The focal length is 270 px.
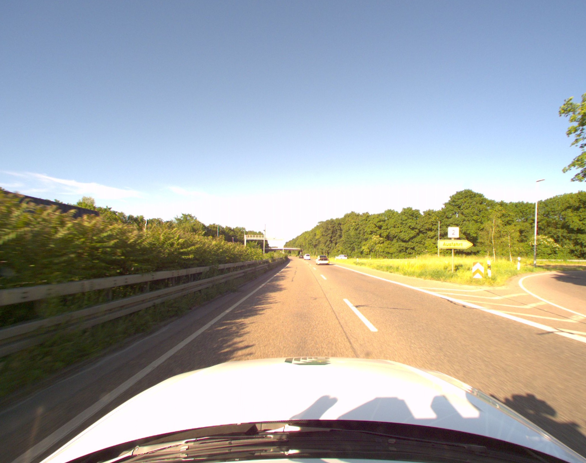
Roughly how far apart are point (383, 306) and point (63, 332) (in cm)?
717

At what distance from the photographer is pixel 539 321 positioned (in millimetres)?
5797

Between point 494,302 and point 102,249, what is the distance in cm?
1064

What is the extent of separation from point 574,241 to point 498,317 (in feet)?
226

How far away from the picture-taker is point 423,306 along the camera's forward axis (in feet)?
25.0

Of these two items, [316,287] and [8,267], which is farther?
[316,287]

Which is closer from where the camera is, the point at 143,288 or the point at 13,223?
the point at 13,223

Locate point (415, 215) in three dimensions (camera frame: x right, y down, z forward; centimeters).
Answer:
(3233, -395, 7157)

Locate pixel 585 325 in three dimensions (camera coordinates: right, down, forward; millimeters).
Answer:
(6335, 2004, 5536)

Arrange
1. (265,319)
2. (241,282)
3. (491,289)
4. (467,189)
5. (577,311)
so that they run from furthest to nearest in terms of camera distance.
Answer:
(467,189) > (241,282) > (491,289) > (577,311) > (265,319)

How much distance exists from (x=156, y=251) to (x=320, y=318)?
4513 mm

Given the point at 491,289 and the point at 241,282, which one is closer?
the point at 491,289

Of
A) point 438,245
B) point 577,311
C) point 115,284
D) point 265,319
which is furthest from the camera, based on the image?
point 438,245

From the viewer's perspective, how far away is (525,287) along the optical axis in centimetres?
1198

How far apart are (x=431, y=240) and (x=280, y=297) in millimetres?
70667

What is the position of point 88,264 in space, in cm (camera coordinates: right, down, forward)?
(-344, 56, 473)

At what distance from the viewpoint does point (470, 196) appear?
64422mm

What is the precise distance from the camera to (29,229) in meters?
3.70

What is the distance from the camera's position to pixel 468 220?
61157 mm

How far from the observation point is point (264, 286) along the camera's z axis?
45.3 ft

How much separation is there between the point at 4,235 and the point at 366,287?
1135 cm

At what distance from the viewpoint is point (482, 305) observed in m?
7.75

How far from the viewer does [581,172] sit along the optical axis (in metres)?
15.1
